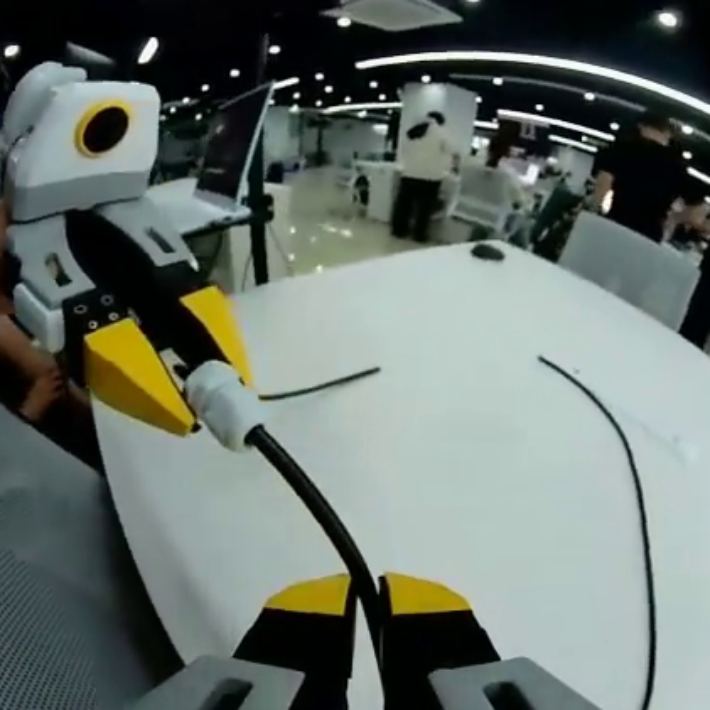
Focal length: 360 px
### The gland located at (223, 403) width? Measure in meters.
0.018 m

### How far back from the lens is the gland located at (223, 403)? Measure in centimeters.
10.7 cm

